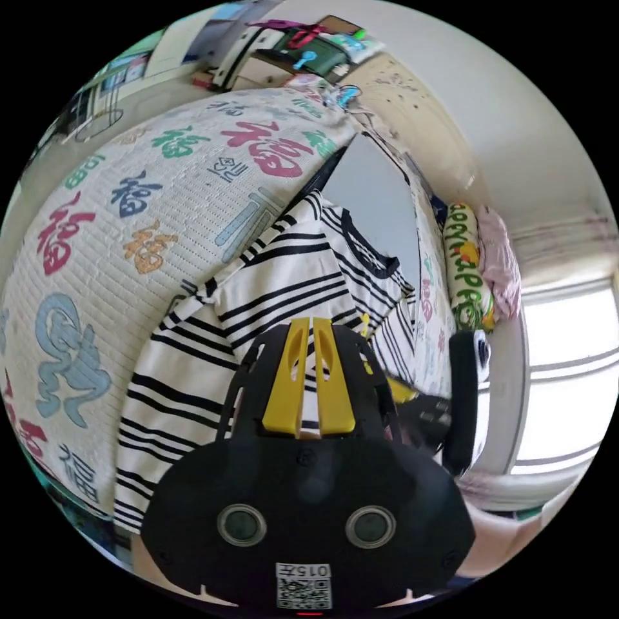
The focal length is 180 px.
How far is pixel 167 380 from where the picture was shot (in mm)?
136

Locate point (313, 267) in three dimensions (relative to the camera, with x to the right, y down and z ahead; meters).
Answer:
(0.001, -0.065, 0.243)

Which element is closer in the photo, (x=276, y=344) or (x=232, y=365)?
(x=276, y=344)

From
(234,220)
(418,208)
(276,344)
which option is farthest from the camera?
(418,208)

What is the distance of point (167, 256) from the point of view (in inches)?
5.81

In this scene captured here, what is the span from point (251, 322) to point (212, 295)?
47 mm

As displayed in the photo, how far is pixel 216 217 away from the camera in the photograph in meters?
0.183

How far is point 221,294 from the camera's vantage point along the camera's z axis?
0.532 ft

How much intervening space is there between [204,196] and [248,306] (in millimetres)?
158

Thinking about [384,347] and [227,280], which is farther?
[384,347]

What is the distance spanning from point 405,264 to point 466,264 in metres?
0.681

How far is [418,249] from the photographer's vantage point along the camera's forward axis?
0.547m

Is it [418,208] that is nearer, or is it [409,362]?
[409,362]

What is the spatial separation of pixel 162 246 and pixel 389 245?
0.441 metres

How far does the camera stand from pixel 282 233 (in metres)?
0.206

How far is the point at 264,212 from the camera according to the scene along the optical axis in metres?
0.226

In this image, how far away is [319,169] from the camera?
0.308m

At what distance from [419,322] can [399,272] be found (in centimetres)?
17.8

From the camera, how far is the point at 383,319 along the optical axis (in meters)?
0.327

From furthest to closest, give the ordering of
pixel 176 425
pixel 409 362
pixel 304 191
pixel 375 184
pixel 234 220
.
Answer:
pixel 375 184 → pixel 409 362 → pixel 304 191 → pixel 234 220 → pixel 176 425

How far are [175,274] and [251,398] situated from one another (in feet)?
0.530

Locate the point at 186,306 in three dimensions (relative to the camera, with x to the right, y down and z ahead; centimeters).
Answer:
(-11.4, -0.7, 14.1)

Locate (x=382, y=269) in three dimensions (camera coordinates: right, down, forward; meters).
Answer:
(0.144, -0.093, 0.352)
